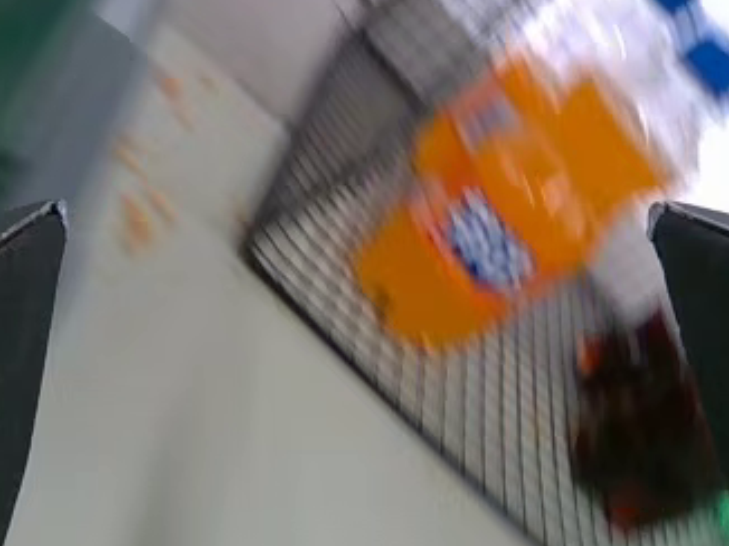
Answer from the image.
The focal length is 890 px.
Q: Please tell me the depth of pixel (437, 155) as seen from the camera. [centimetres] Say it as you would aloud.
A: thirty-six centimetres
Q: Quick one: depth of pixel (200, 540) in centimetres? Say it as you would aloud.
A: twenty-two centimetres
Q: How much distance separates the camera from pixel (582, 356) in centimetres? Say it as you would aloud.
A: fifty centimetres
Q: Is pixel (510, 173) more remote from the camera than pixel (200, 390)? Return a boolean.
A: true
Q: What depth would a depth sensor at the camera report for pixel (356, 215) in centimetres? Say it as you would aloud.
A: thirty-eight centimetres
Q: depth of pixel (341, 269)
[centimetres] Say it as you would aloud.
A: thirty-four centimetres
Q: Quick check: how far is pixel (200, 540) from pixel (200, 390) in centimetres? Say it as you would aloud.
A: four centimetres
